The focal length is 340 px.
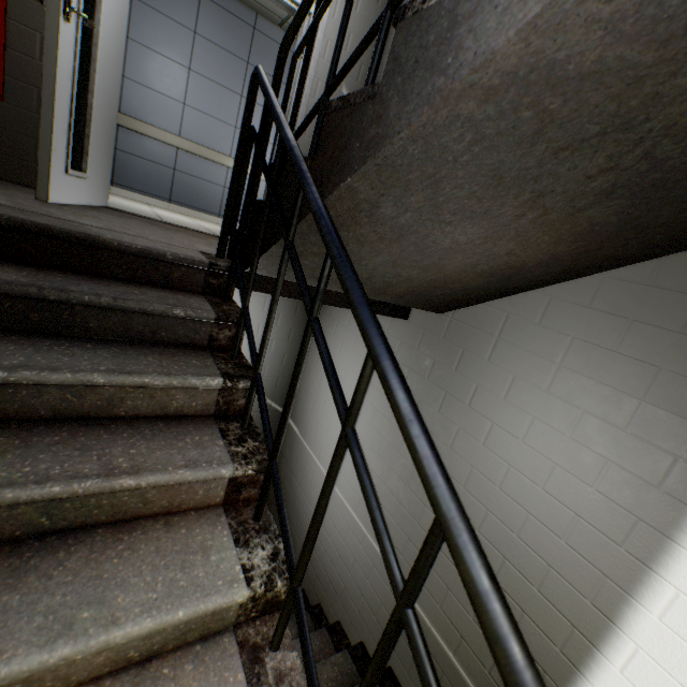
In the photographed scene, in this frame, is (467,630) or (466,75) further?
(467,630)

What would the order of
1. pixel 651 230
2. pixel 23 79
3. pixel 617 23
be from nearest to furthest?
1. pixel 617 23
2. pixel 651 230
3. pixel 23 79

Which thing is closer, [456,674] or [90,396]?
[90,396]

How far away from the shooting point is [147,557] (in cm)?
96

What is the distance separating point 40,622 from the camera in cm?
76

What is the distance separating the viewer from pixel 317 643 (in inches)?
117

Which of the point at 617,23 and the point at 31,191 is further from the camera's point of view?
the point at 31,191

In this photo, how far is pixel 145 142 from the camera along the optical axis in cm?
536

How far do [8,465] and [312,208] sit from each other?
107 cm

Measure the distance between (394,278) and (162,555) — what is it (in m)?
1.51

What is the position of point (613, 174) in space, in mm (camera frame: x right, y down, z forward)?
(787, -493, 1002)

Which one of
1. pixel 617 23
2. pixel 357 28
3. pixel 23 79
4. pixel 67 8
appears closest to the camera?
pixel 617 23

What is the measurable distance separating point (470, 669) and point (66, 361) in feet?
9.14

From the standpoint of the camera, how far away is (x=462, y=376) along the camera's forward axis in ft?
7.82

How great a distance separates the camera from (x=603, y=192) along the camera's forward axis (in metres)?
1.09

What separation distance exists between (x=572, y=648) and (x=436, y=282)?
6.47ft

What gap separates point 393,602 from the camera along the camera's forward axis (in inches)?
106

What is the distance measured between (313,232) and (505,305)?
142 cm

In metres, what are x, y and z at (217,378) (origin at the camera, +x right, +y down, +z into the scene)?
(-0.49, 0.13, 1.32)

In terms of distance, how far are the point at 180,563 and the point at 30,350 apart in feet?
2.75

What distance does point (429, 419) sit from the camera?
8.46ft

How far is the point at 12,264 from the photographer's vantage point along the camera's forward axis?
4.37 ft

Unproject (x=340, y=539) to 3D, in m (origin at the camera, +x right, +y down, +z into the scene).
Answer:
(-0.03, 1.89, 3.32)
